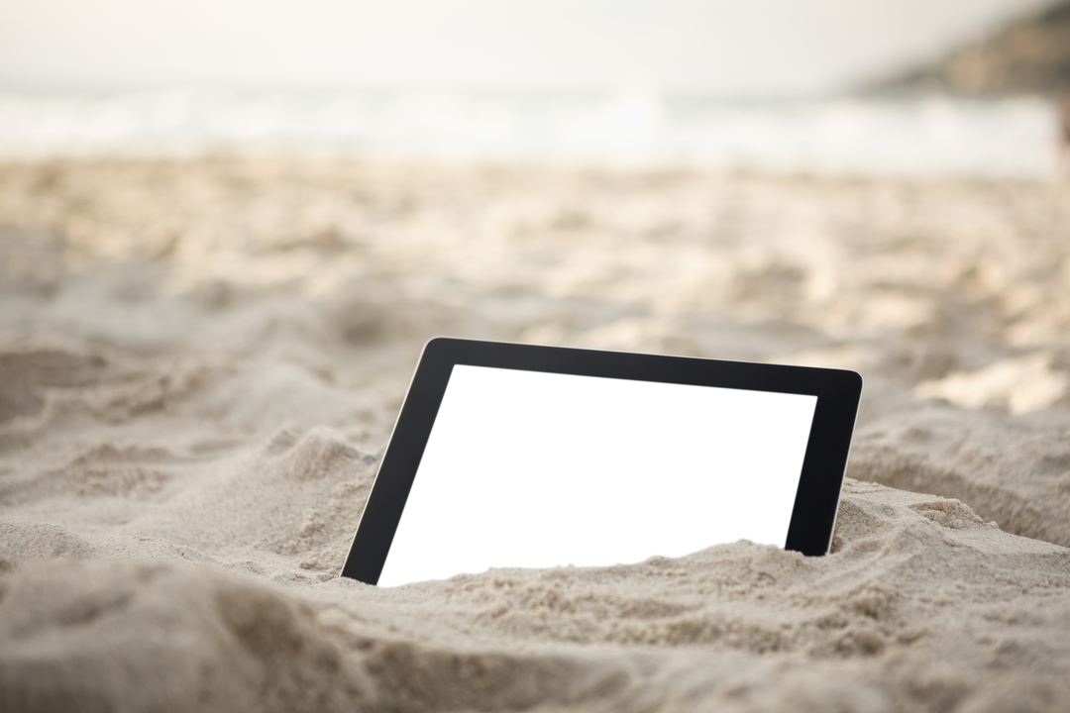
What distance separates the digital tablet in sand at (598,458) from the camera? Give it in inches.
Maybe 22.9 in.
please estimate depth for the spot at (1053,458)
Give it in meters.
Depth: 0.711 m.
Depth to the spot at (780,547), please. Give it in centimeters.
Somewhere near 54.6 cm.
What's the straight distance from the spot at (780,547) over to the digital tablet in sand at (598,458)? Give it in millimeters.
approx 103 mm
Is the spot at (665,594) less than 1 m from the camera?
yep
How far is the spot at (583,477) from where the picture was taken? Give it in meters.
Maybe 0.579 m.
